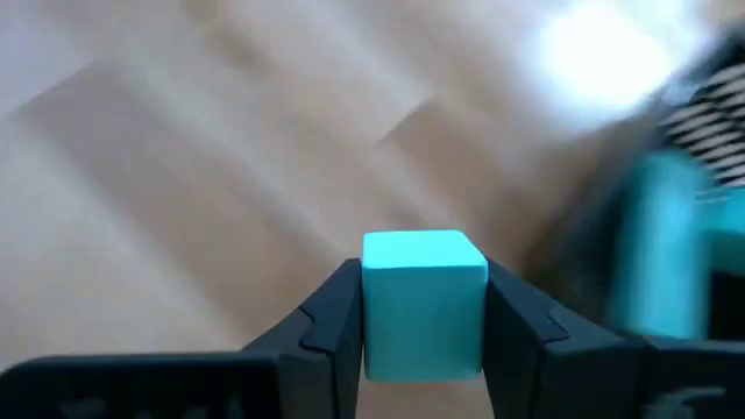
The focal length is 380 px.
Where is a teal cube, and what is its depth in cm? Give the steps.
Location: (424, 299)
Endpoints: (364, 306), (484, 306)
Span in the image = 484 - 364 = 120 px
Real span ~ 2.8 cm
Distance = focal length * real span / span in the image = 380 * 2.8 / 120 = 8.9 cm
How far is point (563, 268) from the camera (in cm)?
18.0
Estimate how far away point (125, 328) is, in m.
0.134
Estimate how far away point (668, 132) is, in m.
0.207
